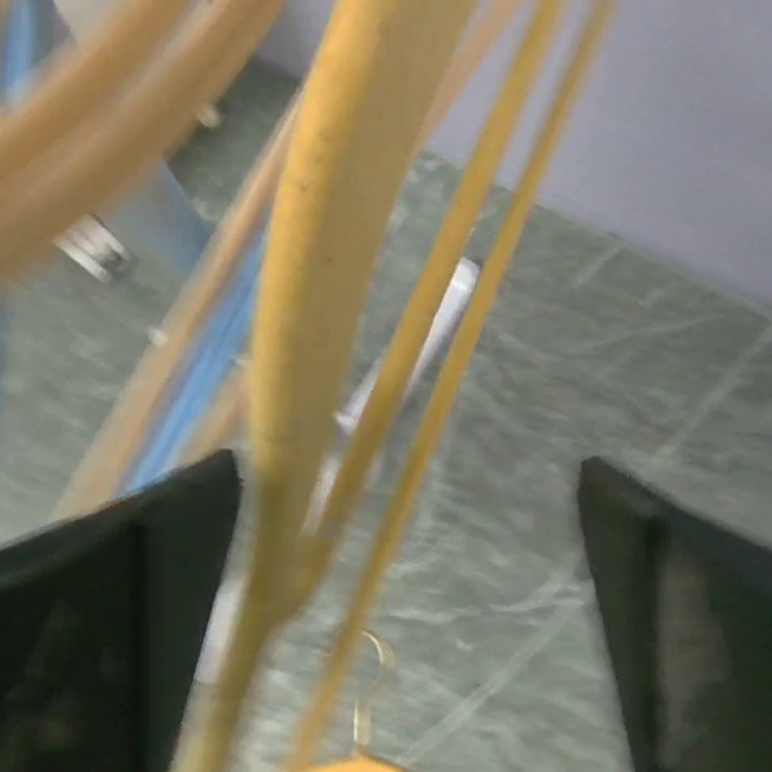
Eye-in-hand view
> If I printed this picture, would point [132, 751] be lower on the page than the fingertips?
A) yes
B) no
A
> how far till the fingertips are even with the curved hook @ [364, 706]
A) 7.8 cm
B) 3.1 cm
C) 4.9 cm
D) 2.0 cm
B
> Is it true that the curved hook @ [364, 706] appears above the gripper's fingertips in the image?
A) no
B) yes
A
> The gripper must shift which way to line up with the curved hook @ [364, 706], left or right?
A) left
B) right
A
